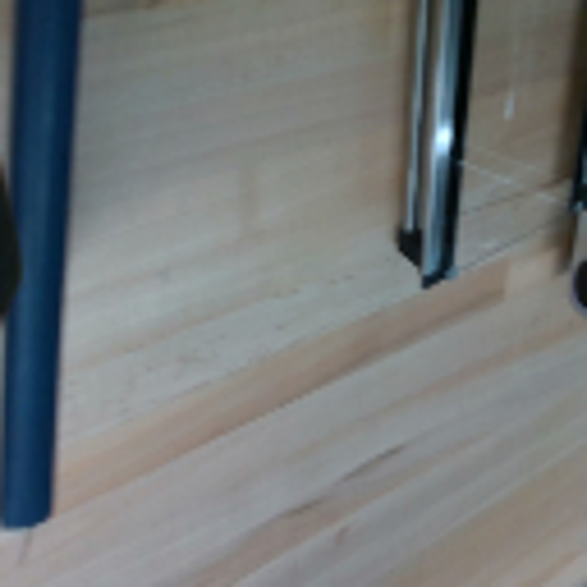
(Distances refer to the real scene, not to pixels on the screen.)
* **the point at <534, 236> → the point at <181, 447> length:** 13in
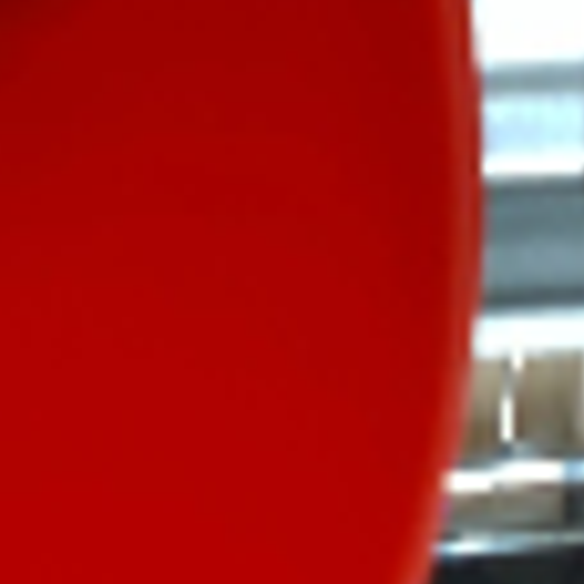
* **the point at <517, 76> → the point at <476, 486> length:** 3in
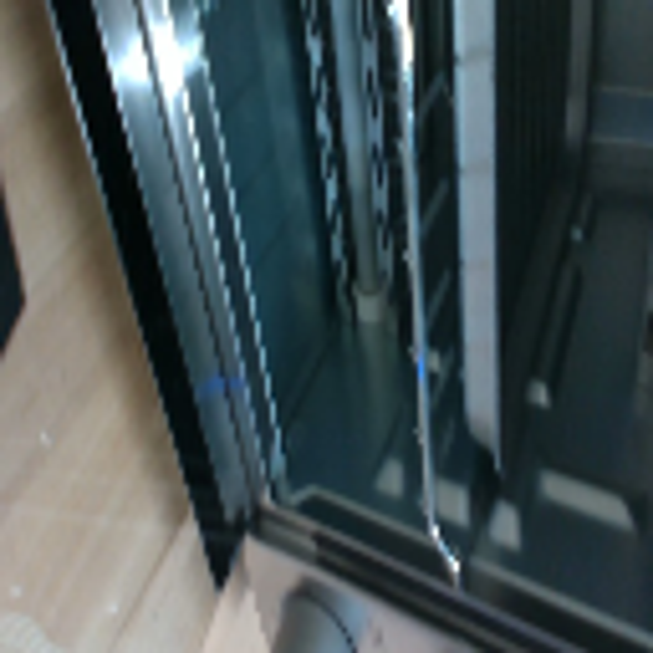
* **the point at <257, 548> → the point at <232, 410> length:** 2in
